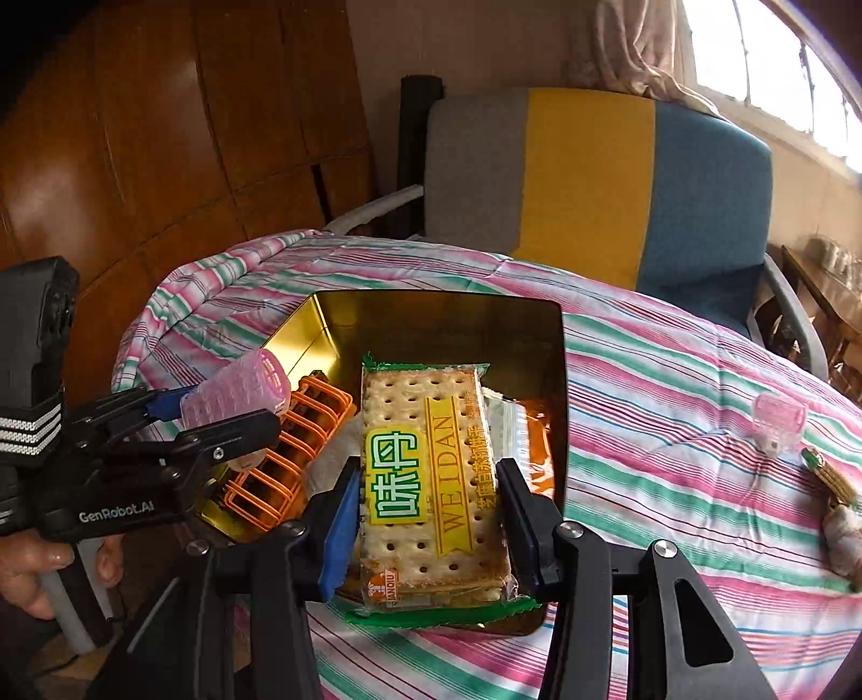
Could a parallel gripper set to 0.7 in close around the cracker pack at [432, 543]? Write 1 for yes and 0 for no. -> 0
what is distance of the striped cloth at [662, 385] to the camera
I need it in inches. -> Approximately 10.6 in.
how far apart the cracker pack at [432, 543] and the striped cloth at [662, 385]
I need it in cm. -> Approximately 29.4 cm.
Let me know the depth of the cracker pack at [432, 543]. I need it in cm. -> Approximately 9.2 cm.
